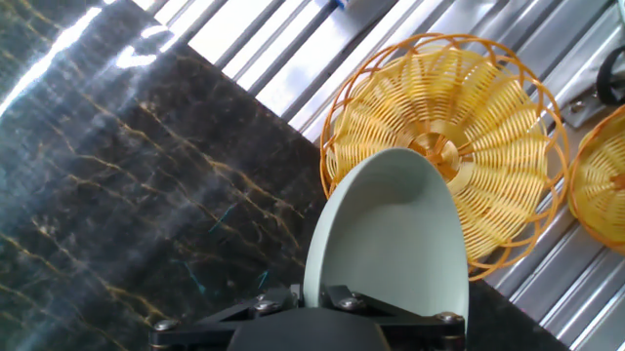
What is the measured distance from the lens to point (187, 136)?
40.8 cm

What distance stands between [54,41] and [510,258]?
18.49 inches

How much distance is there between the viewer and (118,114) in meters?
0.405

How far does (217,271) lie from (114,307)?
97mm

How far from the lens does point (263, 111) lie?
41.2cm

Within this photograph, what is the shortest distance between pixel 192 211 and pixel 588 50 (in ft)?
1.347

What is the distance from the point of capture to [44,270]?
400 millimetres

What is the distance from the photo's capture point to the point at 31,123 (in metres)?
0.400

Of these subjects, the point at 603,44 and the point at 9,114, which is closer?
the point at 9,114

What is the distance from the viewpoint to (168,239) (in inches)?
15.99

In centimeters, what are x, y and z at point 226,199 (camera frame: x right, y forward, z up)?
(-8.3, 40.9, -2.6)

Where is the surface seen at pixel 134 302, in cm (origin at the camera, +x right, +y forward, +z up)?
(-16.5, 40.4, -12.0)

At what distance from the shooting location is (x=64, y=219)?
401 millimetres

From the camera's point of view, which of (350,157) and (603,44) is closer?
(350,157)

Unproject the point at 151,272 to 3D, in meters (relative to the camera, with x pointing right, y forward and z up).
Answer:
(-0.150, 0.405, -0.093)

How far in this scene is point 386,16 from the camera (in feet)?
1.382

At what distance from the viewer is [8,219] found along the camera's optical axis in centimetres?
39.9

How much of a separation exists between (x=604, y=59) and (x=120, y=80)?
461 millimetres

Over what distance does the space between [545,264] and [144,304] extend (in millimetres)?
381

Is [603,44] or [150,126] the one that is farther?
[603,44]

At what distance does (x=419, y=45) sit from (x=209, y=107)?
19.7 centimetres
